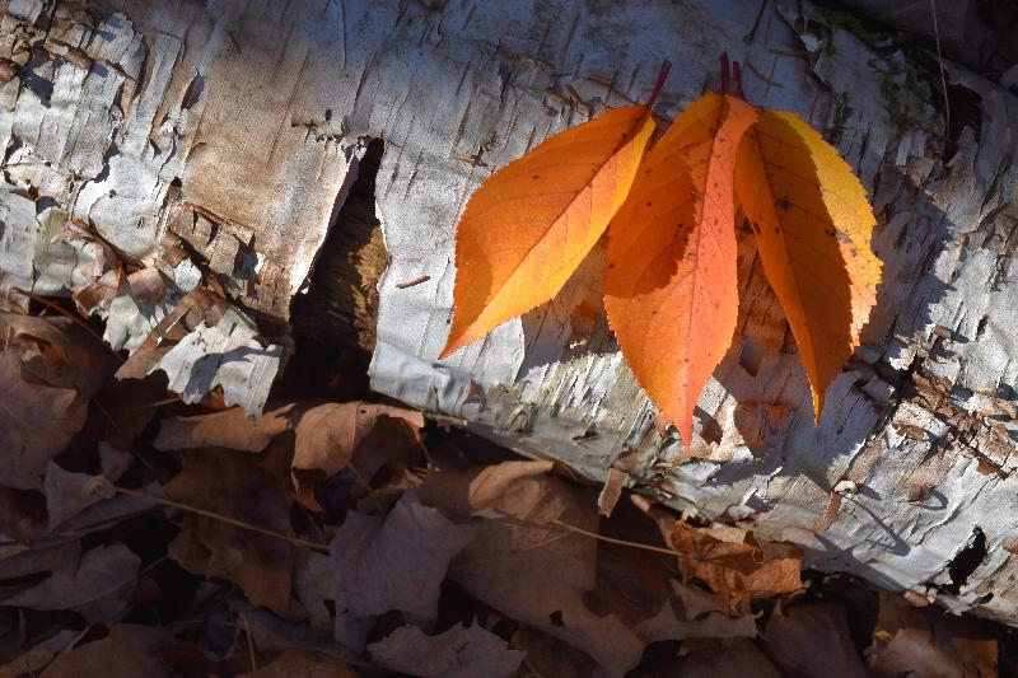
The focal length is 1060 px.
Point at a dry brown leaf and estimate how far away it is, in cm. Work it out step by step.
Position in the image: (313, 436)
Edges: (160, 434), (418, 442)
Span in the image = √((418 − 160)² + (442 − 434)²) = 258 px
Physical span ≈ 8.0 cm
Depth = focal length × physical span ÷ span in the image = 1060 × 8.0 ÷ 258 = 32.9 cm
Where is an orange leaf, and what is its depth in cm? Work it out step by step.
Position in the image: (678, 258)
Edges: (686, 444), (704, 96)
Span in the image = √((704 − 686)² + (444 − 96)²) = 348 px
Physical span ≈ 8.2 cm
Depth = focal length × physical span ÷ span in the image = 1060 × 8.2 ÷ 348 = 25.0 cm
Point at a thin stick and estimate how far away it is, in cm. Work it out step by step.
Position in the image: (225, 519)
Edges: (111, 484), (327, 550)
Span in the image = √((327 − 111)² + (550 − 484)²) = 226 px
Physical span ≈ 7.1 cm
Depth = focal length × physical span ÷ span in the image = 1060 × 7.1 ÷ 226 = 33.3 cm
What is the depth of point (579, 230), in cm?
25.1
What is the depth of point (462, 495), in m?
0.33
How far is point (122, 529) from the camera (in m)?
0.35
